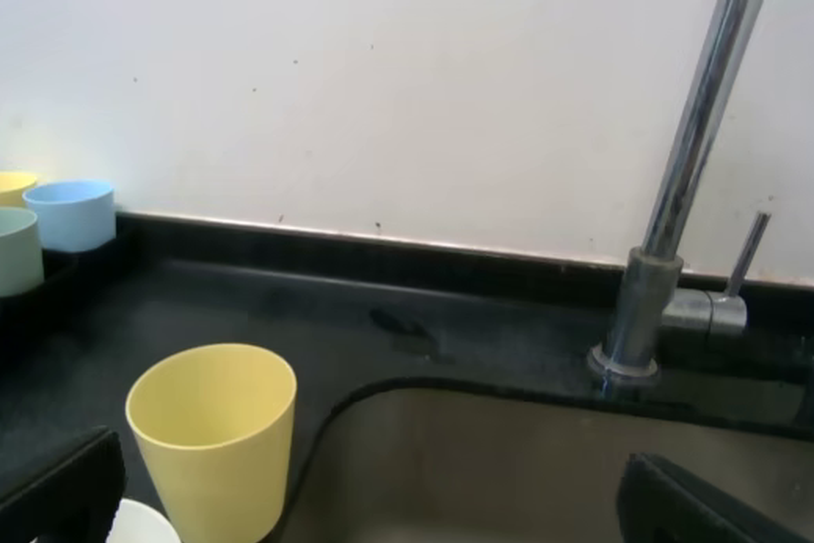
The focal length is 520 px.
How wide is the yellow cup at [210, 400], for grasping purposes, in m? 0.066 metres
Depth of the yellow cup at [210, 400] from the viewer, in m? 0.275 metres
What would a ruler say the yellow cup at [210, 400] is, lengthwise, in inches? 4.0 inches
